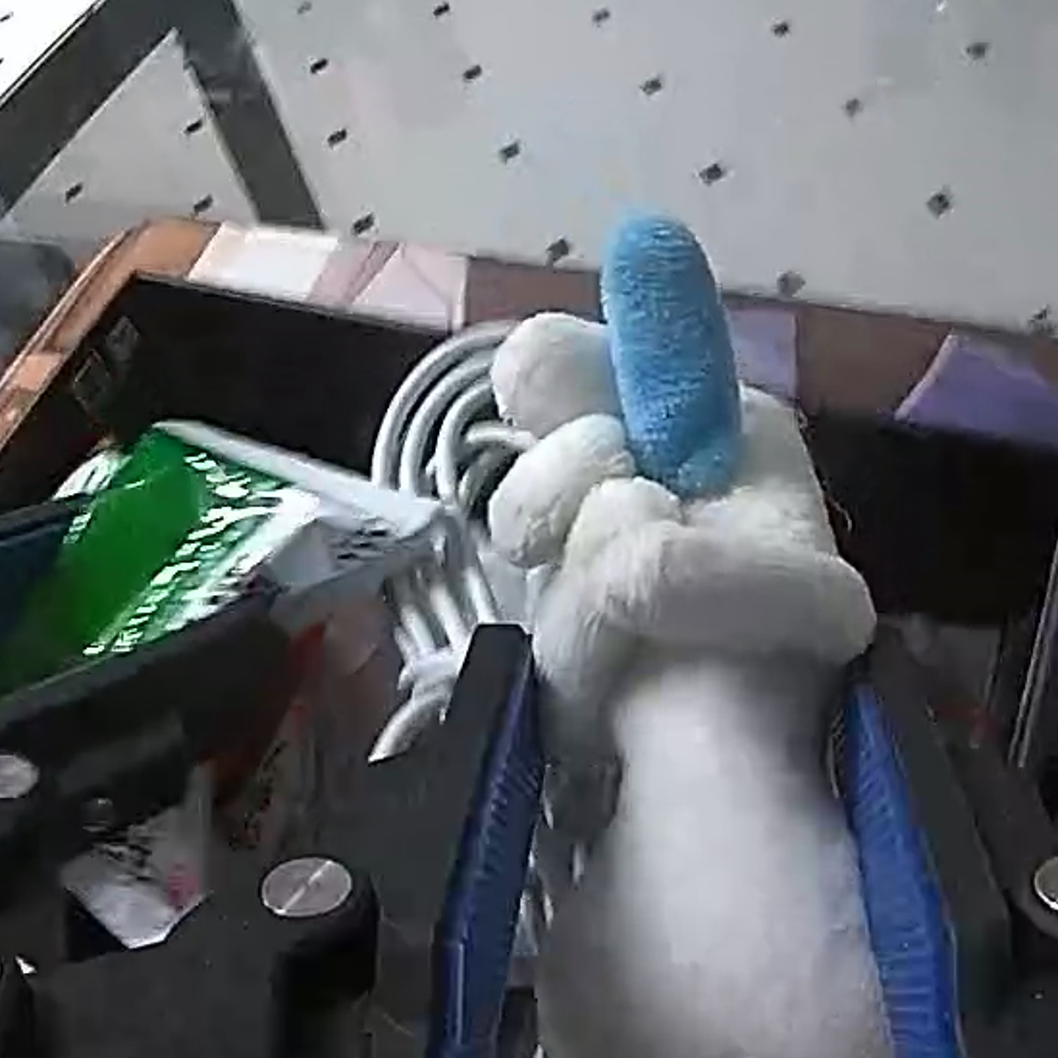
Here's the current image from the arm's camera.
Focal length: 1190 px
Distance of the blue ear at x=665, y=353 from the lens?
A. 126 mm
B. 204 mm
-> A.
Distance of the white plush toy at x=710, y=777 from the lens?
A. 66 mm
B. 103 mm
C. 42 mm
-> B.
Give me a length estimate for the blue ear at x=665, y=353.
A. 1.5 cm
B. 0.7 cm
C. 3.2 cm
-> C.
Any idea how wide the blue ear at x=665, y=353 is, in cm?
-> 1.3 cm
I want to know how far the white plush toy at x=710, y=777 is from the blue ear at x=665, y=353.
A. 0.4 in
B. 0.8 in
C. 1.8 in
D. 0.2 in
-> C.
